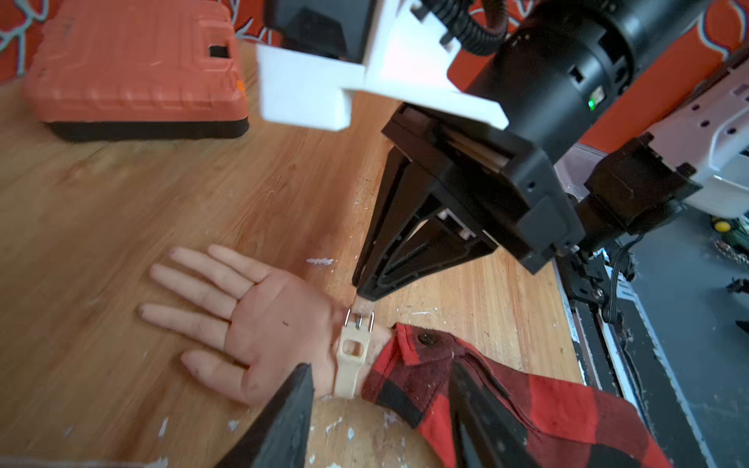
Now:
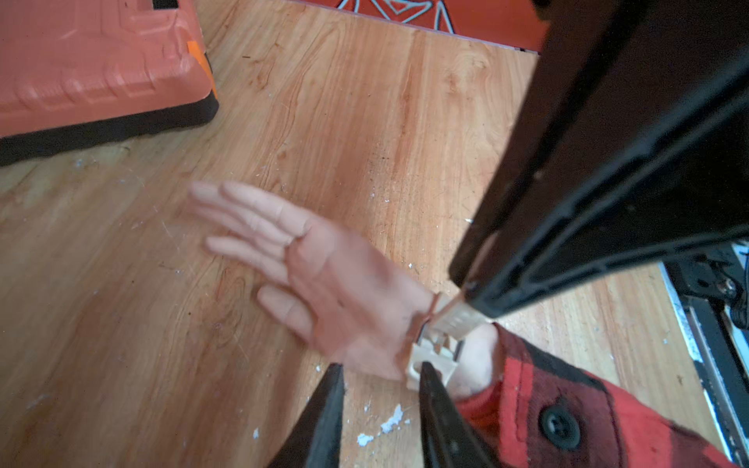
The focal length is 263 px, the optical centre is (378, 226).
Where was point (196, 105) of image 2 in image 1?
[234, 123]
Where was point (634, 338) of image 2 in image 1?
[533, 320]
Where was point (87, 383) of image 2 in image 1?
[133, 296]
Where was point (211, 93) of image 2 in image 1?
[247, 116]
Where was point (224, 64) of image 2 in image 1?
[254, 99]
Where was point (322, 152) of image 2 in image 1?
[322, 169]
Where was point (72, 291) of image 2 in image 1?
[125, 234]
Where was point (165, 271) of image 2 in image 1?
[197, 230]
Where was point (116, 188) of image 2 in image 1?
[165, 170]
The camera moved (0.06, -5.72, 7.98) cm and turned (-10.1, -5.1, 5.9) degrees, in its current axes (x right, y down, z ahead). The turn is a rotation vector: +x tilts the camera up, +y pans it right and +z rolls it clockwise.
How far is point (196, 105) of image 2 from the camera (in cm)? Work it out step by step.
In image 1: (234, 123)
Lens distortion: small, but non-square pixels can throw off triangulation
Depth by eye ≈ 23.8 cm
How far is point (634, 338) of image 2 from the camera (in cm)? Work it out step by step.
In image 1: (533, 320)
Lens distortion: small
With the camera's turn undone = (533, 320) rotated by (10.1, 5.1, -5.9) degrees = (566, 257)
Shift in y = 257 − 338 = -81 px
Pixels from centre = 257 − 226 = 31 px
Depth = (focal length × move down − pixels from centre × move ahead) ÷ shift = (263 × (-5.72) − 31 × 7.98) ÷ (-81) = (-1504.36 − 247.38) ÷ (-81) = -1751.74 ÷ (-81) = 21.6 cm
